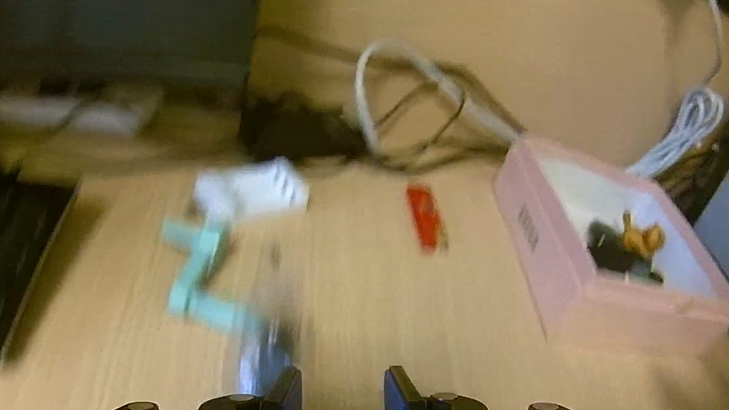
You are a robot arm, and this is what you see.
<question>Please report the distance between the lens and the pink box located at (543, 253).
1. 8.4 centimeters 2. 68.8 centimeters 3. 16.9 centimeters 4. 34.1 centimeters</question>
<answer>4</answer>
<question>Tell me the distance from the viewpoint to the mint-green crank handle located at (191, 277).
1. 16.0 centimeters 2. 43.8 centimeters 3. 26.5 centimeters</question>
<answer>3</answer>
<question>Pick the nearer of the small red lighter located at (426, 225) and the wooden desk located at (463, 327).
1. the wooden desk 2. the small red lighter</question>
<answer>1</answer>
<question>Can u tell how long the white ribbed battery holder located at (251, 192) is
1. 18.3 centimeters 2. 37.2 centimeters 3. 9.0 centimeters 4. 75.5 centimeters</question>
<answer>3</answer>
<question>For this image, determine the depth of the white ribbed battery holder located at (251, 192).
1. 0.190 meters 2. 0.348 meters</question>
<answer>2</answer>
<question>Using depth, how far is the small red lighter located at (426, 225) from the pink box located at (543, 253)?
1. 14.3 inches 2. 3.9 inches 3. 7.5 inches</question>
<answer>2</answer>
